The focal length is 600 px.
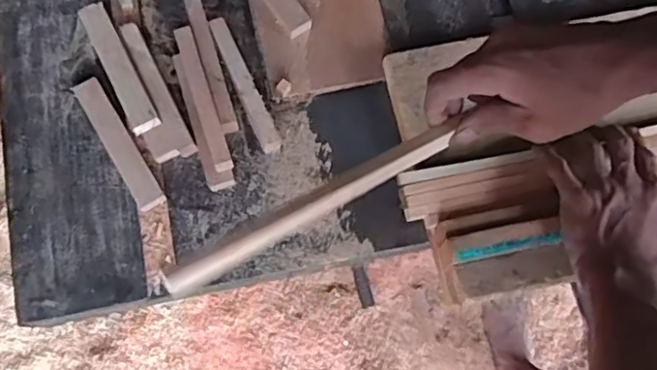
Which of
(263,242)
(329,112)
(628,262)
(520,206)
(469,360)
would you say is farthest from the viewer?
(469,360)

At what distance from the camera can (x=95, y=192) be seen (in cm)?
54.9

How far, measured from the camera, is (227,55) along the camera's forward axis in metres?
0.571

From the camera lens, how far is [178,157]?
563mm

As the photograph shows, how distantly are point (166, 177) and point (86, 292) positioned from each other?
0.124 metres

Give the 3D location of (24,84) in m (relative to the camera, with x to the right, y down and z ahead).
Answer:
(-0.296, -0.097, 0.573)

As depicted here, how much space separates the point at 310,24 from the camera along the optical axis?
0.602 meters

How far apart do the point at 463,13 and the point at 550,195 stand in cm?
21.9

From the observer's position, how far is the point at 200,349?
102.4 cm

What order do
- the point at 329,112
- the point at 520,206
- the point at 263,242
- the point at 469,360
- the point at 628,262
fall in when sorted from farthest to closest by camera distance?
the point at 469,360
the point at 329,112
the point at 520,206
the point at 628,262
the point at 263,242

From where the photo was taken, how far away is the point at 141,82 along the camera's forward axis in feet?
1.807

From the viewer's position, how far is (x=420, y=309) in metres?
1.165

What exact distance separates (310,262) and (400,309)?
2.137 ft

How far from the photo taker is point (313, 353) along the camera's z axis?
1093 mm

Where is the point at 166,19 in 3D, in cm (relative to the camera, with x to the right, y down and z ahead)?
(-16.5, -16.8, 60.2)

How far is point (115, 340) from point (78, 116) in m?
0.537

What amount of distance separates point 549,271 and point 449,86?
213mm

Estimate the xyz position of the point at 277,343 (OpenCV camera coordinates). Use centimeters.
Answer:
(-9.2, 28.1, 106.5)

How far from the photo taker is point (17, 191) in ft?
1.789

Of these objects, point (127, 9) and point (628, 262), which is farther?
point (127, 9)

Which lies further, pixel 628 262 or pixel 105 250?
pixel 105 250

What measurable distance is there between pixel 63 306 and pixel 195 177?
0.161 meters

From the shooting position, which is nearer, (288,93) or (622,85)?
(622,85)
